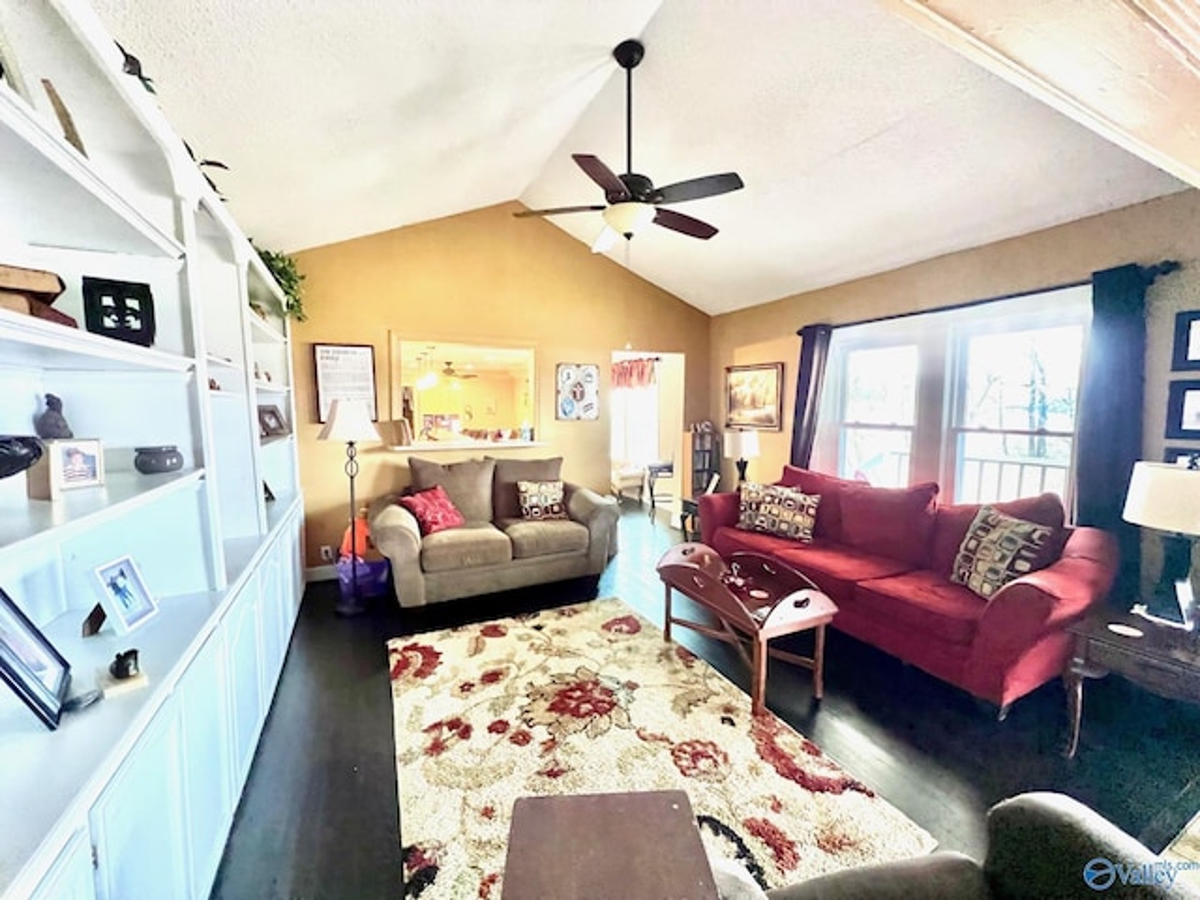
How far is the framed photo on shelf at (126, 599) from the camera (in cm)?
139.7
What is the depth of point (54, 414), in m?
1.418
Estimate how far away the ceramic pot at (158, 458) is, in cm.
149.7
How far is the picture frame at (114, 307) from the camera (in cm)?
140.1
